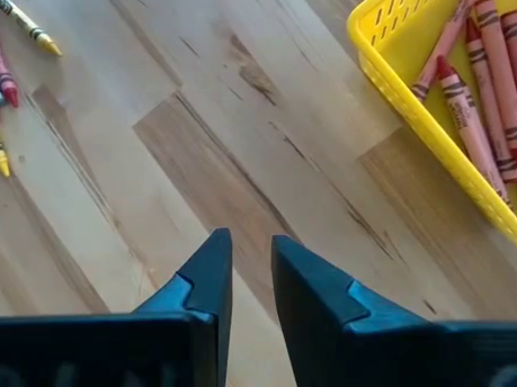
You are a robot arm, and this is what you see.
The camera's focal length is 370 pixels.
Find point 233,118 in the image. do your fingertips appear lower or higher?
Lower
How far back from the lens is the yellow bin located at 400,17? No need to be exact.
190mm
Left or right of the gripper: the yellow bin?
Right
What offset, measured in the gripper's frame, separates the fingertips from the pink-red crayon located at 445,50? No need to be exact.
Right 109mm, then up 56mm, then forward 114mm
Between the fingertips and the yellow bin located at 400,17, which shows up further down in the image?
The fingertips
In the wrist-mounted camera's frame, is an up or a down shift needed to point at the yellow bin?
Up
